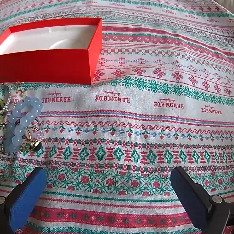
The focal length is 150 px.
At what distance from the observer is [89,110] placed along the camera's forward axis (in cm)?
17.2

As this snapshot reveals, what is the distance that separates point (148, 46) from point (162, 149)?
18.4 centimetres

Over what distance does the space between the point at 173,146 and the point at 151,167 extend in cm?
3.7

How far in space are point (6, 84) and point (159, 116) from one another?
0.225m

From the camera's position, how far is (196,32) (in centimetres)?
28.6

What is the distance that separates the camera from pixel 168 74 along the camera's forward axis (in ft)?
0.650

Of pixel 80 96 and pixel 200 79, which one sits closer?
pixel 80 96

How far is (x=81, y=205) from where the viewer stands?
0.111 meters

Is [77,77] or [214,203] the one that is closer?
[214,203]

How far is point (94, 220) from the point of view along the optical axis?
10.7 cm

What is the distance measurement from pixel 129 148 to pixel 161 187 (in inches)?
2.11

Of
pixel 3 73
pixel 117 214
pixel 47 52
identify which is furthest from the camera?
pixel 3 73

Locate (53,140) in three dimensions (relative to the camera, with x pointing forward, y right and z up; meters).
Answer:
(0.154, -0.072, -0.026)

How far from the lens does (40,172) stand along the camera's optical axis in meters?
0.092

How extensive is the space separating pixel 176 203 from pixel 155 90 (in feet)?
0.454

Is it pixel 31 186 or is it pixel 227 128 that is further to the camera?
pixel 227 128

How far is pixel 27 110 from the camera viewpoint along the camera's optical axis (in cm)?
16.8

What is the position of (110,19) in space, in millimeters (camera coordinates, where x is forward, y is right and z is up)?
(260, -11, 205)

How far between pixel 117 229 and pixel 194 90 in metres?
0.202

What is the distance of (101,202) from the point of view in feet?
0.373

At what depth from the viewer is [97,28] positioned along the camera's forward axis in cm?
16.8

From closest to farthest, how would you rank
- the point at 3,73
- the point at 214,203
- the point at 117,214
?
the point at 214,203 < the point at 117,214 < the point at 3,73

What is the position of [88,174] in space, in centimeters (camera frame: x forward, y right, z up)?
(12.4, -2.6, -5.2)
